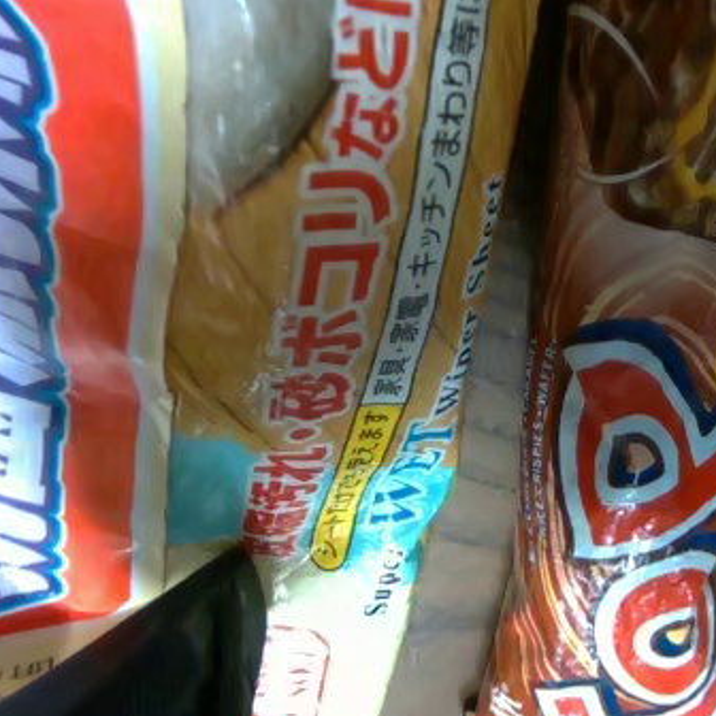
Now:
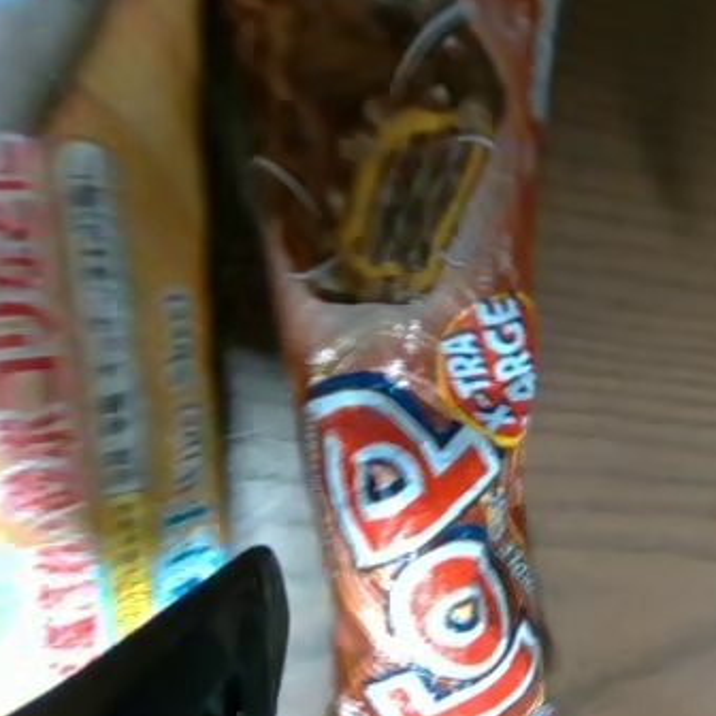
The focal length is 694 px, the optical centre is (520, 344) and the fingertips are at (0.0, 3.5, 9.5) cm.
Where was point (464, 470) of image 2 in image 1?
out of view
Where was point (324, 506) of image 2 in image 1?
[547, 474]
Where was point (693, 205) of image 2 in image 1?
out of view
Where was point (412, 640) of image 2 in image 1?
[608, 653]
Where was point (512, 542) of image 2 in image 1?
out of view
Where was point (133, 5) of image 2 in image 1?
out of view
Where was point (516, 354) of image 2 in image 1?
out of view
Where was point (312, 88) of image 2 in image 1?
out of view
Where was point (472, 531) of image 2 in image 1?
[712, 540]
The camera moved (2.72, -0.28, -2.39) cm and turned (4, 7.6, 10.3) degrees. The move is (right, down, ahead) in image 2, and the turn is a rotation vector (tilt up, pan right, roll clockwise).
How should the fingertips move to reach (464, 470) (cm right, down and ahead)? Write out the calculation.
Same point in image 1: out of view, so can't triangulate
Depth ≈ 11.6 cm
Right of the camera = (x - centre x) * depth / focal length = (464 - 520) * 11.6 / 694 = -0.9 cm
Down from the camera = (y - centre y) * depth / focal length = (470 - 344) * 11.6 / 694 = 2.1 cm
From the fingertips = (right, down, depth) - fingertips = (-0.9, 2.1, 11.6) - (0.0, 3.5, 9.5) = (-0.9, -1.4, 2.1) cm
Between the fingers? no
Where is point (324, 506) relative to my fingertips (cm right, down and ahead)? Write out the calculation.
Same point in image 1: (547, 474)
Lens distortion: small
Corrected for the turn = (547, 474) rotated by (-4, -7.6, -10.3) degrees = (483, 526)
Shift in x = 483 - 324 = 159 px
Pixels from centre = 483 - 520 = -37 px
Depth = (focal length * move right - pixels from centre * move ahead) / shift = (694 * 2.72 - (-37) * (-2.39)) / 159 = (1887.68 - 88.43) / 159 = 1799.25 / 159 = 11.3 cm
Right of the camera = (x - centre x) * depth / focal length = (324 - 520) * 11.3 / 694 = -3.2 cm
Down from the camera = (y - centre y) * depth / focal length = (506 - 344) * 11.3 / 694 = 2.6 cm
From the fingertips = (right, down, depth) - fingertips = (-3.2, 2.6, 11.3) - (0.0, 3.5, 9.5) = (-3.2, -0.9, 1.8) cm
Between the fingers? no
